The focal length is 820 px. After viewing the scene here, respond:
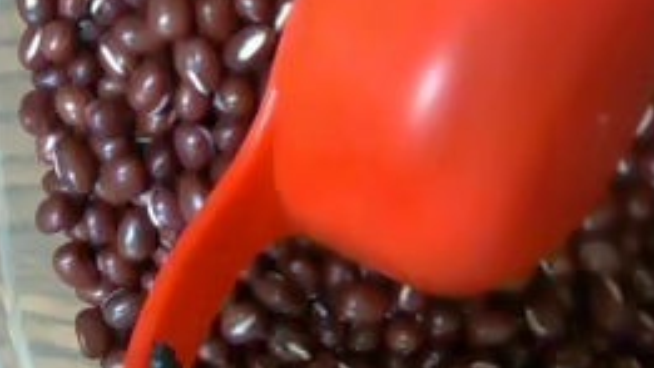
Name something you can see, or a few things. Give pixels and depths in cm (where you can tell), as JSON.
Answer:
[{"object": "orange scoop", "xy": [484, 61], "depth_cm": 9.6}, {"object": "bean supply", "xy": [181, 36]}]

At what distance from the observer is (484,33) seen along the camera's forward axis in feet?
0.313

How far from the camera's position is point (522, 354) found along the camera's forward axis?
129 mm

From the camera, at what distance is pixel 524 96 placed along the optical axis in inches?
3.82

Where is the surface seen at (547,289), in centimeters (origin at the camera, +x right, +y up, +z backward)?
(3.1, -1.5, -12.9)

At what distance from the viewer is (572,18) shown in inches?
3.86

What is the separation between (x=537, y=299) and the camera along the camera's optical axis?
0.422ft

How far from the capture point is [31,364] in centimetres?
19.5

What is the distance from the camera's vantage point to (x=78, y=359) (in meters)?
0.191

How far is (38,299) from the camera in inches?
7.56
